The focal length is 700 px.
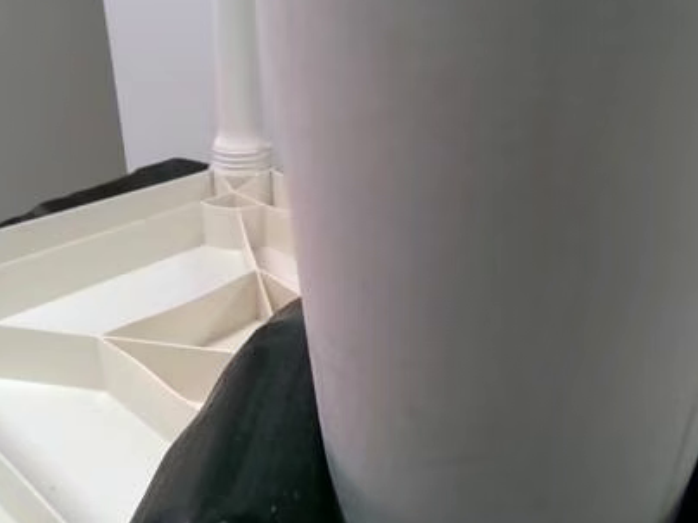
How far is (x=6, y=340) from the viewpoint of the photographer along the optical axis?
370 mm

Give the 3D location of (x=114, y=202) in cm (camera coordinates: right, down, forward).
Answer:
(-16.6, -4.3, 51.5)

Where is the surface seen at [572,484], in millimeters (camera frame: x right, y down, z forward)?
(17, 17, 53)

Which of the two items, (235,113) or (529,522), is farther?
(235,113)

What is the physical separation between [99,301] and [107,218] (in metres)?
0.09

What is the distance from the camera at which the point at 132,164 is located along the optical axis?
32.78 inches

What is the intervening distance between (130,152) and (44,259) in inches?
15.54

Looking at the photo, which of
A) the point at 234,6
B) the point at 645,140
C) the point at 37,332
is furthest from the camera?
the point at 234,6

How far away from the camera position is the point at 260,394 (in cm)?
6.4

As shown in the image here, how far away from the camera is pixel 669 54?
4.5 cm

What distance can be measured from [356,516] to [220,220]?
1.606 feet

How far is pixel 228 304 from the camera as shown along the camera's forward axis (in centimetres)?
41.5

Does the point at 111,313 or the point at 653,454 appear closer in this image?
the point at 653,454

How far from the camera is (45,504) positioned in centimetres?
27.4

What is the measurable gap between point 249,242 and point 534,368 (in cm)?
47.3

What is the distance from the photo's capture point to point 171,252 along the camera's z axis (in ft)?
1.69

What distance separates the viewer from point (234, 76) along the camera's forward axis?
54.1 centimetres

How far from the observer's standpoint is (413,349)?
5.2cm

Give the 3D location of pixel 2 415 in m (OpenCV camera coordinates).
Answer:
(-0.158, 0.070, 0.339)

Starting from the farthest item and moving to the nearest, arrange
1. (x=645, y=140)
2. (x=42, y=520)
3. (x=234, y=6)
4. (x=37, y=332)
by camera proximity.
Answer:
(x=234, y=6)
(x=37, y=332)
(x=42, y=520)
(x=645, y=140)

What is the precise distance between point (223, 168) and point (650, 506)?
1.749 ft

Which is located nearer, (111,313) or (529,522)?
(529,522)
